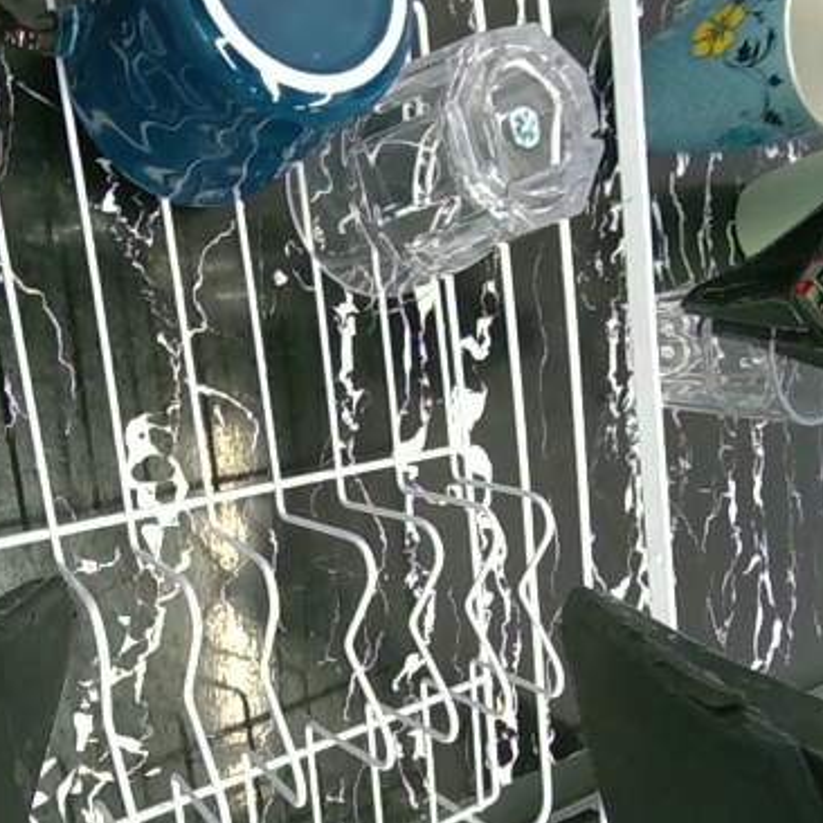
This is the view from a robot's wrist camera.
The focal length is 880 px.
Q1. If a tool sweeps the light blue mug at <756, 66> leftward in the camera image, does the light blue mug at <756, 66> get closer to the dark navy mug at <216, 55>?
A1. Yes.

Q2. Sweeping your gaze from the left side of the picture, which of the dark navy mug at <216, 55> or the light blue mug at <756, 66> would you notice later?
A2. The light blue mug.

